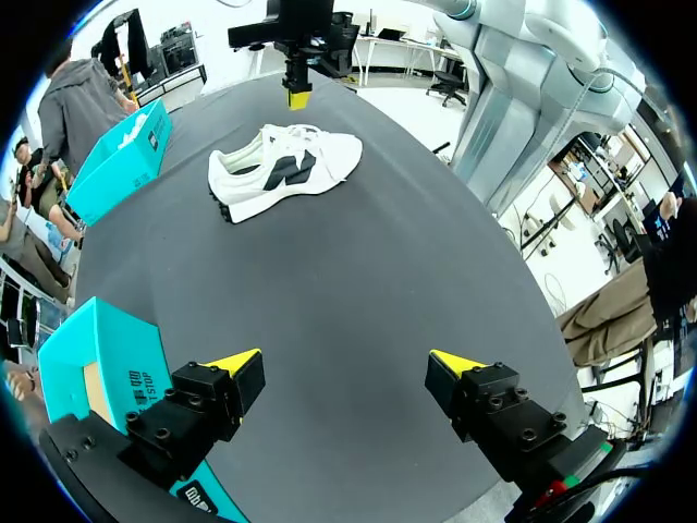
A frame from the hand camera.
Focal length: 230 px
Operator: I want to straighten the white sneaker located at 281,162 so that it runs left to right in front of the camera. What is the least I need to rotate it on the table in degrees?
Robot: 26
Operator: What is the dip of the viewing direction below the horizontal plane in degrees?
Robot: 62
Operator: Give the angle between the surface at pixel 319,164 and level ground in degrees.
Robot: 54
